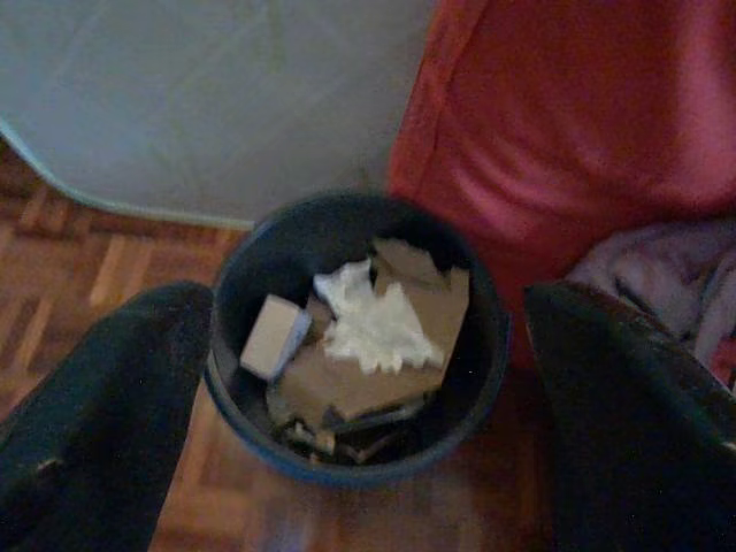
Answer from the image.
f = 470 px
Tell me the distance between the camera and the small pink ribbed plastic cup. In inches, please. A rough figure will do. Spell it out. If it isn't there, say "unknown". unknown
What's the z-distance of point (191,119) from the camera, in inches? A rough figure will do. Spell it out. twenty-three inches
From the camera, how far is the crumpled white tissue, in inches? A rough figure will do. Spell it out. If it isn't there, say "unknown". twenty-three inches
